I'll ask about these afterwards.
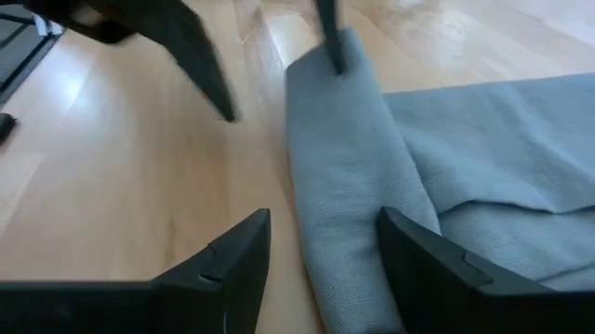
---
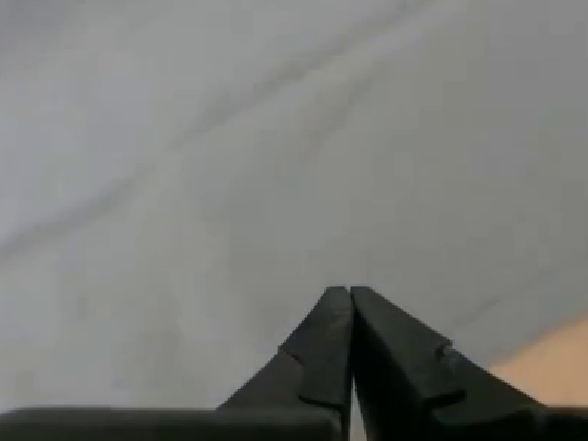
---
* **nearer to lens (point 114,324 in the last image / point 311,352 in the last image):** point 311,352 in the last image
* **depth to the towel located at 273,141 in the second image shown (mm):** 171
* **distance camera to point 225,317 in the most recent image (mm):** 157
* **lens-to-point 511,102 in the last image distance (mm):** 161
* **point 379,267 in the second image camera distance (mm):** 154
